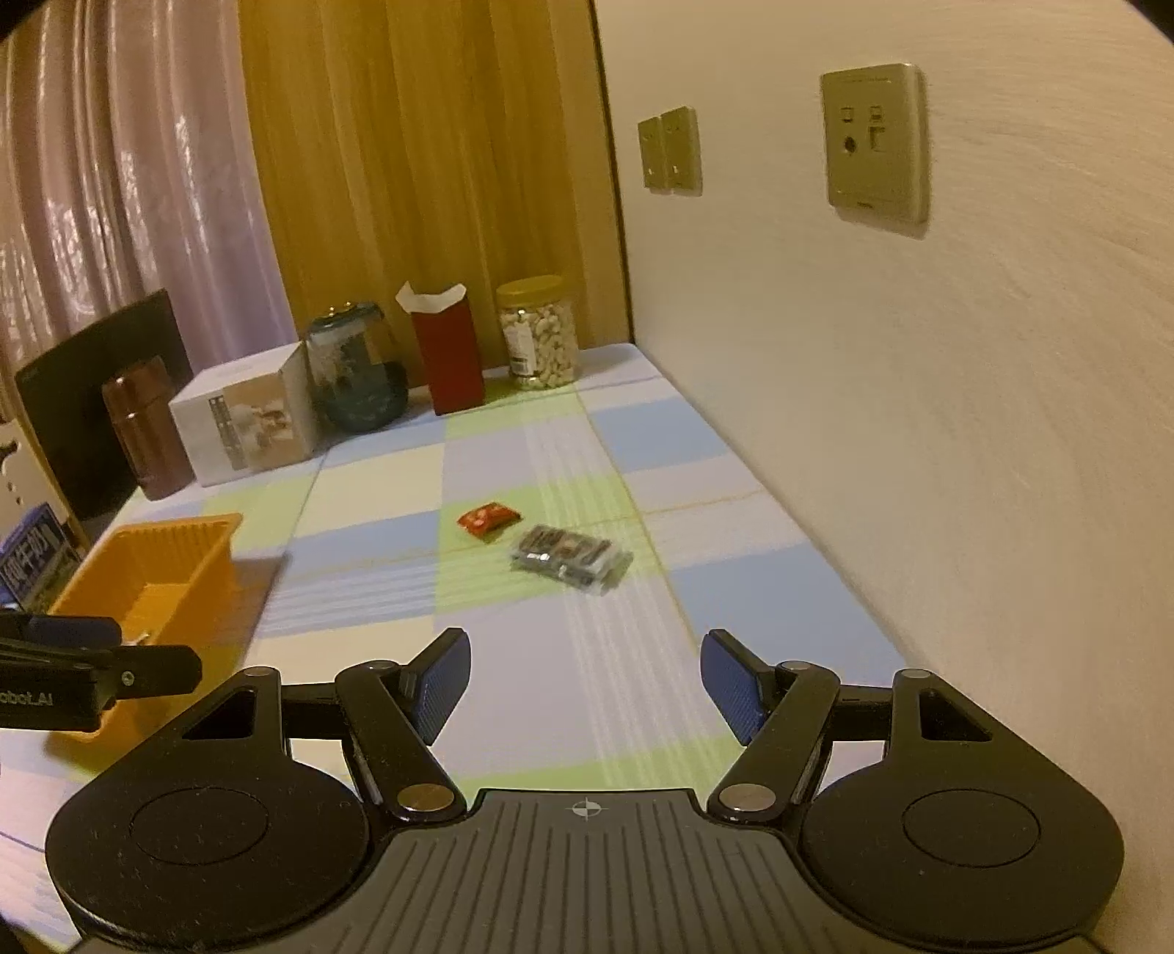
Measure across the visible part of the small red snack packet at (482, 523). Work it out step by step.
Actual span ≈ 4.2 cm
Opposite edges: (468, 533), (508, 507)
Span in the image = √((508 - 468)² + (533 - 507)²) = 48 px
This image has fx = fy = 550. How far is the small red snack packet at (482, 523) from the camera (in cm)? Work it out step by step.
Distance = focal length · actual span / span in the image = 550 · 4.2 / 48 = 48.1 cm
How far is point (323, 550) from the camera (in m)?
0.491
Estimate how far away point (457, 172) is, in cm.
64.8
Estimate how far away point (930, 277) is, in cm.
21.6
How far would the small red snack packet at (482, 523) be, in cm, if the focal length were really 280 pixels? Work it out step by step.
Distance = focal length · actual span / span in the image = 280 · 4.2 / 48 = 24.5 cm
